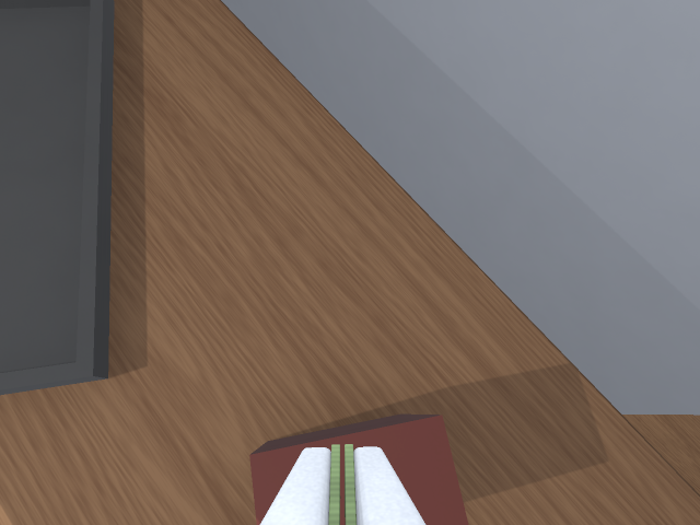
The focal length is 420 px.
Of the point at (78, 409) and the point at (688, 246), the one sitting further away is the point at (688, 246).
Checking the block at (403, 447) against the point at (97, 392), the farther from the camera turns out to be the point at (97, 392).
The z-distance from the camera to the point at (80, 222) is 21.5 cm.
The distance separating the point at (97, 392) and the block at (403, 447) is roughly 14.3 cm.
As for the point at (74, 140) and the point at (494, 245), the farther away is the point at (494, 245).
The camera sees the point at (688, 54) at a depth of 34.4 cm.
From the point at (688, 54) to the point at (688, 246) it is 20.1 cm.
